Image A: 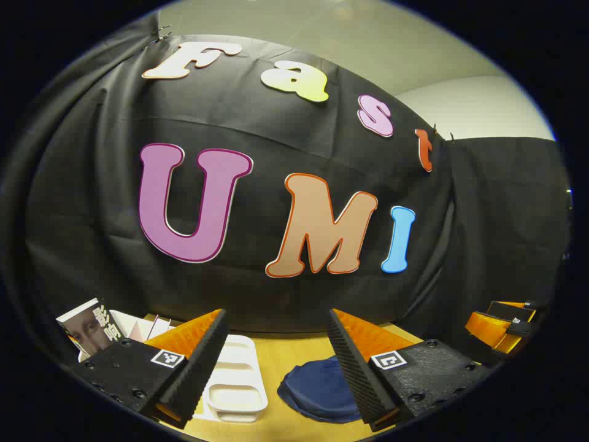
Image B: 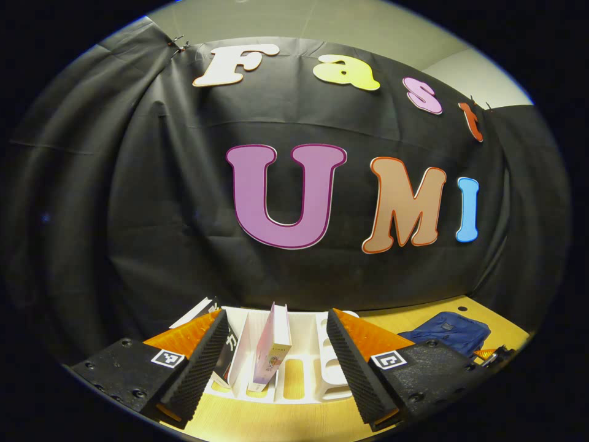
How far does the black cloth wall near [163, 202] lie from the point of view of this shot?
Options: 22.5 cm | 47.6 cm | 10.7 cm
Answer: 47.6 cm
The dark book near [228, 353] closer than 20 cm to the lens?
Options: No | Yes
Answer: No
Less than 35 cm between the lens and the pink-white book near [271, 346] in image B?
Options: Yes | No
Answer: Yes
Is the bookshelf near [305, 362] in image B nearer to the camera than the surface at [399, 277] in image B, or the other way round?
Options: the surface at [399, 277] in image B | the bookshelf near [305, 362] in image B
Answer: the bookshelf near [305, 362] in image B
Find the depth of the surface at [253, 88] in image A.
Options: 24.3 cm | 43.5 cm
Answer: 43.5 cm
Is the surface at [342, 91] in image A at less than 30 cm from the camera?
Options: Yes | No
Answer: No
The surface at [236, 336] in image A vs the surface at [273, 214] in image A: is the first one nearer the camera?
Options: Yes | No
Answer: Yes
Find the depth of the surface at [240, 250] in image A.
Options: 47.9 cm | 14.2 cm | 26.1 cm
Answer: 47.9 cm
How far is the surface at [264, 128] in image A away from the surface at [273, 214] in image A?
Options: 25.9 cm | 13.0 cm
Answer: 25.9 cm
